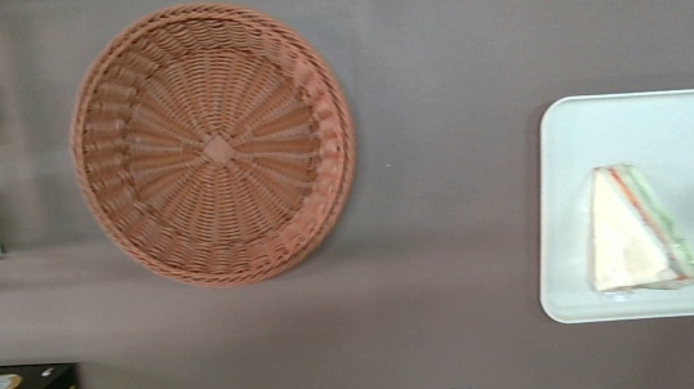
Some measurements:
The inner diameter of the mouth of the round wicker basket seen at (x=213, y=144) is 11 inches.
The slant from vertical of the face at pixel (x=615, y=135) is 89 deg.
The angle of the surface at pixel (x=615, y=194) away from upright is 84 deg.
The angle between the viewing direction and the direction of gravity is 6 deg.
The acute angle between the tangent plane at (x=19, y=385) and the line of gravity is 0 deg.
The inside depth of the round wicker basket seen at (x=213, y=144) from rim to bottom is 2 inches.
